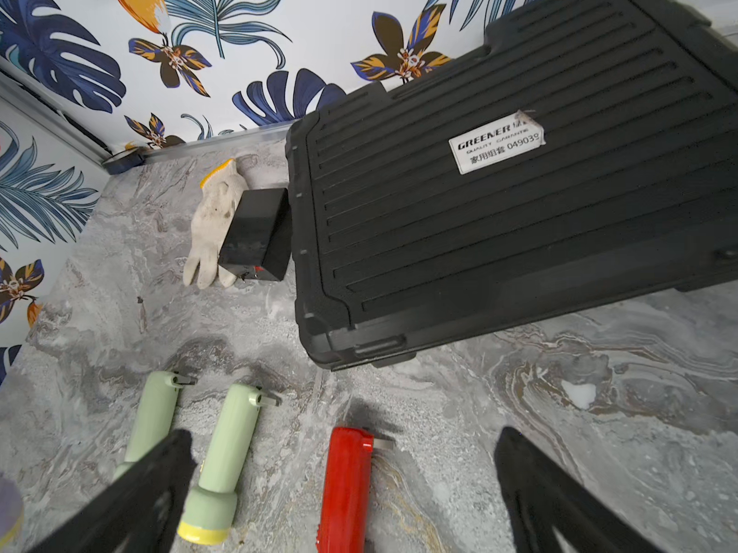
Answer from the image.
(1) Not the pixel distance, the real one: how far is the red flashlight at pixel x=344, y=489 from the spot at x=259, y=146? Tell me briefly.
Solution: Looks like 18.2 inches.
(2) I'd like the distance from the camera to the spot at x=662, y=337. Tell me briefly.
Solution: It's about 9.8 inches away.
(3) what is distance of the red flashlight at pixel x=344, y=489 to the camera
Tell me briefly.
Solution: Somewhere near 9.7 inches.
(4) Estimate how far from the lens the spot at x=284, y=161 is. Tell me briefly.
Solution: Roughly 18.0 inches from the viewpoint.
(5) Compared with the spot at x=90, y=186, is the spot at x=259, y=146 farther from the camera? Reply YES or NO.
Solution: NO
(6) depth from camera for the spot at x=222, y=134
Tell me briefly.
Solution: It's 22.9 inches away.
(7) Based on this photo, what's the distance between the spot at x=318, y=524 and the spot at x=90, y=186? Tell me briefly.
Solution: About 31.3 inches apart.
